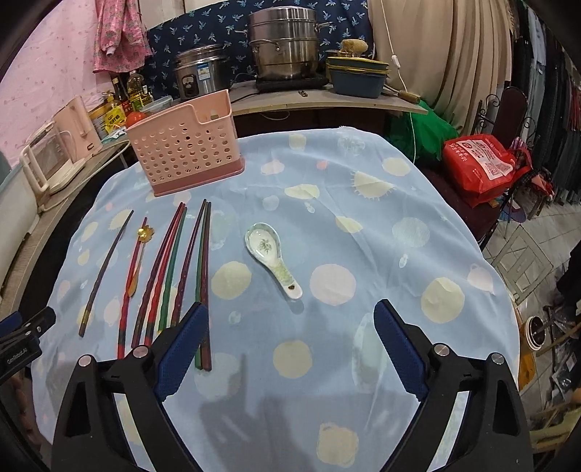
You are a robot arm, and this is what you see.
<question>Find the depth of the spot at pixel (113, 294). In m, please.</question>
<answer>0.231 m</answer>
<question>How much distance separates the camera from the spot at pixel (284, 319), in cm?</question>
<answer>20.1 cm</answer>
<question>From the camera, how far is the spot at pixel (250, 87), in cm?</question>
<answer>83.8 cm</answer>
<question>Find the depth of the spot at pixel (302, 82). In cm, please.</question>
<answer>69.0 cm</answer>
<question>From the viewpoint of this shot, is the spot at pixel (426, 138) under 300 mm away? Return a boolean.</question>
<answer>False</answer>
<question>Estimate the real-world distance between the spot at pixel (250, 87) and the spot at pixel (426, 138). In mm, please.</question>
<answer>797 mm</answer>
